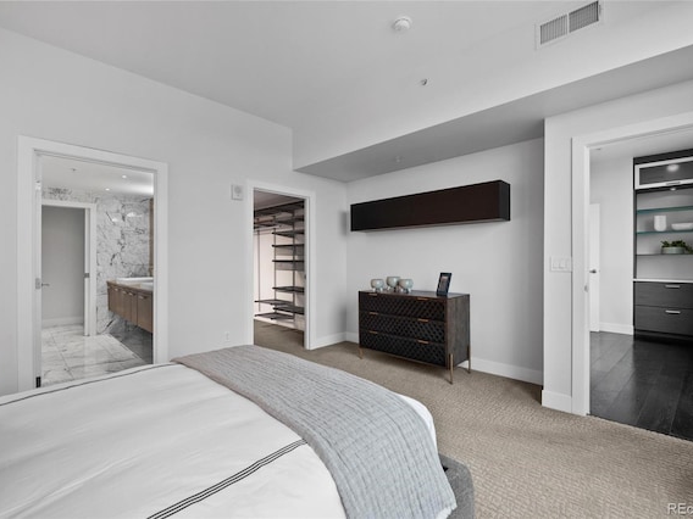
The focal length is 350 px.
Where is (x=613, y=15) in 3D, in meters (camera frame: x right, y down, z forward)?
(1.62, -1.48, 2.05)

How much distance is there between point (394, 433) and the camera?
116cm

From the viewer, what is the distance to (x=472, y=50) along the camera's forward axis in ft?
8.68

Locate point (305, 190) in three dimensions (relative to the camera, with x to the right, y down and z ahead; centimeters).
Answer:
(-52, -89, 448)

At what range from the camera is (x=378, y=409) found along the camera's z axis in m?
1.23

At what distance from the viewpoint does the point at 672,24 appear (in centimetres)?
189

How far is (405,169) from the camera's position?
4316 mm

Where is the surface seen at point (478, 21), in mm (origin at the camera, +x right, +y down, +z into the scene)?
(915, -1643, 2363)

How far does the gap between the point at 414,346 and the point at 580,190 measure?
2.05 m

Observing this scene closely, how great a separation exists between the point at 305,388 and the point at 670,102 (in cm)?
292

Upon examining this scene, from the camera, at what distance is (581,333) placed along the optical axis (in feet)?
8.56

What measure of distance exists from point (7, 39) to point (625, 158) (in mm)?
7002

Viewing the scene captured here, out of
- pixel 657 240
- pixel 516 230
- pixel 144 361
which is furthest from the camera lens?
pixel 657 240

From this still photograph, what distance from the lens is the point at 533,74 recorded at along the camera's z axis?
2.38 metres

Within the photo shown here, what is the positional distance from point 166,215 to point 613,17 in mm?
3642

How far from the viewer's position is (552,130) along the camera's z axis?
2.74 metres

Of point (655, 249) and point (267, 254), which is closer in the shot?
point (655, 249)

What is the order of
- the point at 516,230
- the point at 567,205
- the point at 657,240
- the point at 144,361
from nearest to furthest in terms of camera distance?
the point at 567,205 < the point at 516,230 < the point at 144,361 < the point at 657,240

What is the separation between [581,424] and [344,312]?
3.15 metres

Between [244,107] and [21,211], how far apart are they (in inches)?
84.0

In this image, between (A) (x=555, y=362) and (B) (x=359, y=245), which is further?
(B) (x=359, y=245)

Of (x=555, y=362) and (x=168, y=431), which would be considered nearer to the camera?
(x=168, y=431)

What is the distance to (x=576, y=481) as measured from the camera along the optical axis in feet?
5.92
